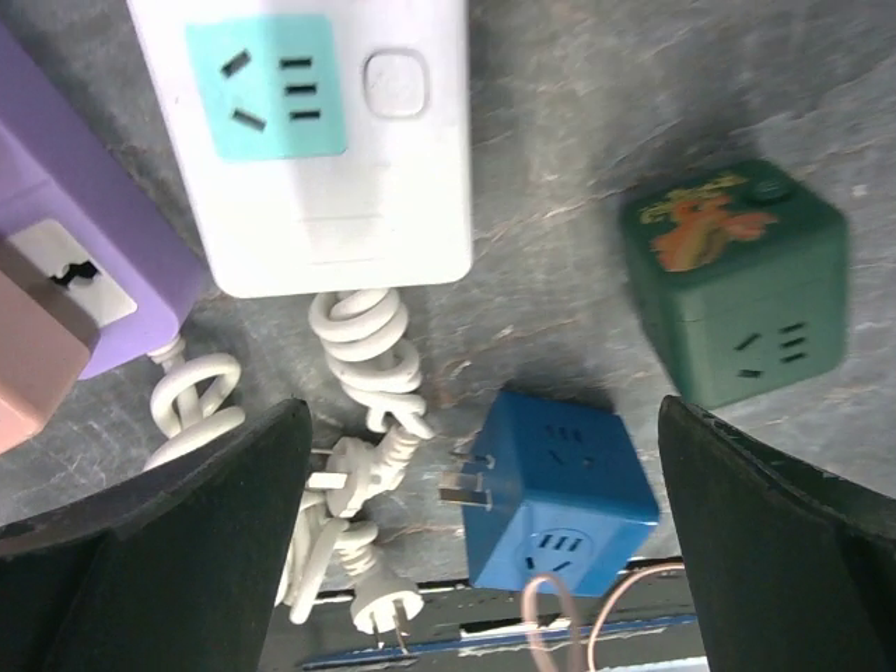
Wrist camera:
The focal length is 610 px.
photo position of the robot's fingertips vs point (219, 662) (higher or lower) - higher
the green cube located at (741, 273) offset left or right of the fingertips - right by 73 mm
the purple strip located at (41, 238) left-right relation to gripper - left
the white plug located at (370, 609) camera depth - 281 mm
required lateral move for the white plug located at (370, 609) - left
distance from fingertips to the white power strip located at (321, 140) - 83 mm
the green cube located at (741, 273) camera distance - 169 mm
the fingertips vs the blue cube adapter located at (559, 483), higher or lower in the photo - higher
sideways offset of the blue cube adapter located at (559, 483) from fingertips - right by 28 mm
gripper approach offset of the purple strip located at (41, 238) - 46 mm
